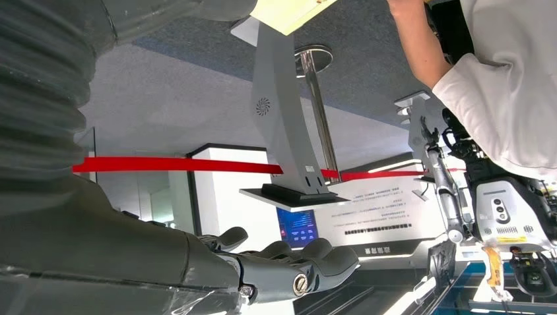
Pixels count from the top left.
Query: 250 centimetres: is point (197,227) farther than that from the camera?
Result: Yes.
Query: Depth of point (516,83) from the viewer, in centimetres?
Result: 65.9
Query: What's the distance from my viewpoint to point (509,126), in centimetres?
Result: 67.8
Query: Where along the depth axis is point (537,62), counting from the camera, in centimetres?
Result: 63.7
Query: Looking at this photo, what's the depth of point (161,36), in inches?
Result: 60.0
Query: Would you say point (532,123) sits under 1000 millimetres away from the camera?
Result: Yes.
